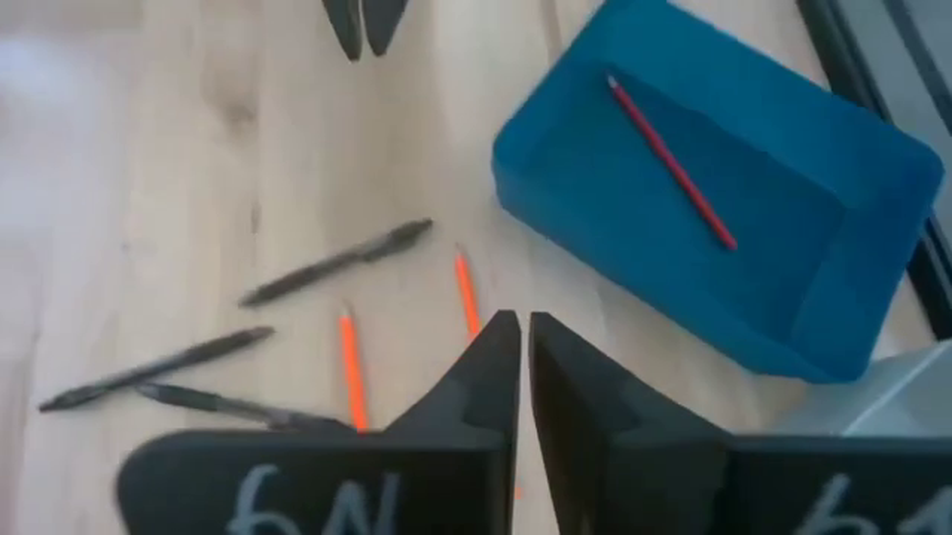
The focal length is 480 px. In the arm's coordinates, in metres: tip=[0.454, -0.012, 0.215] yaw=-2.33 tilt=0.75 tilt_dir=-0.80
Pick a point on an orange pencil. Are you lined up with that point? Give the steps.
Orange pencil: pixel (470, 306)
Where the gripper would land if it went straight down: (475, 423)
Gap right in the picture ≈ -0.004 m
Gap up in the picture ≈ 0.077 m
Picture right, in the arm's axes = (cos(yaw), sin(yaw)) = (cos(-2.33), sin(-2.33)) = (-0.688, -0.725)
Picture up, in the arm's axes = (-sin(yaw), cos(yaw)) = (0.725, -0.688)
Move = gap right × picture right + gap up × picture up = -0.004 × (-0.688, -0.725) + 0.077 × (0.725, -0.688) = (0.059, -0.050) m
Goal = tip + move = (0.454, -0.012) + (0.059, -0.050) = (0.513, -0.062) m
Distance to move = √(0.059² + (-0.050)²) = 0.077 m
Lined up (within 0.02 m)? 0.077 ≥ 0.02, so no
